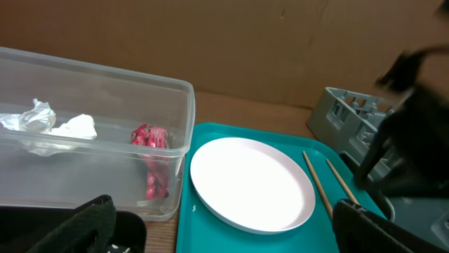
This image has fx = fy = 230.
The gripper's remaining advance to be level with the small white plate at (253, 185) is 199 millimetres.
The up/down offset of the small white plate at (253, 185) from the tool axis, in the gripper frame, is 157 millimetres down.
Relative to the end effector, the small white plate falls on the right.
